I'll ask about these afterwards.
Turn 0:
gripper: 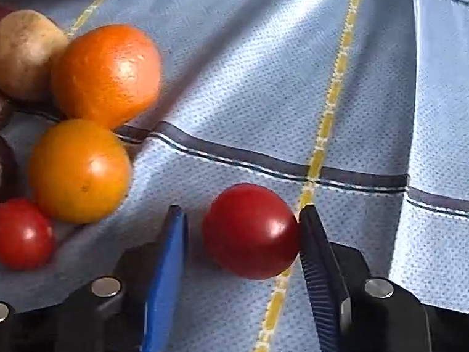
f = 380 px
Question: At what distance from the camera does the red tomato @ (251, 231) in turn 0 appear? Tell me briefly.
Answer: 10.7 cm.

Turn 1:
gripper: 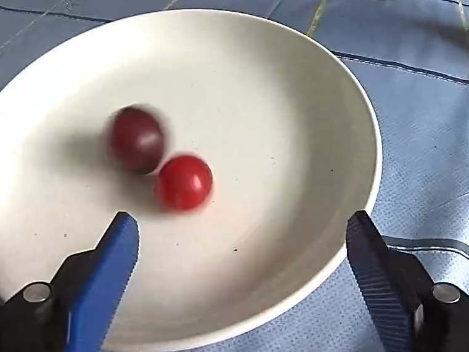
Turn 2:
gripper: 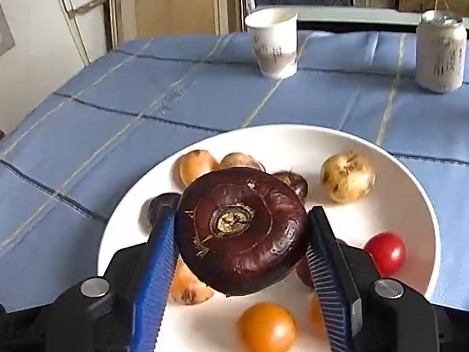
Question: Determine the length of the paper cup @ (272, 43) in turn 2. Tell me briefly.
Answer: Estimated 10.2 cm.

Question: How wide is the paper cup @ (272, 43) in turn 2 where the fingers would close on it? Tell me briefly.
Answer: 6.2 cm

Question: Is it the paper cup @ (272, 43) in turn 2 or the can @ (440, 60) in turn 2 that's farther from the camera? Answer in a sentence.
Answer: It's the paper cup.

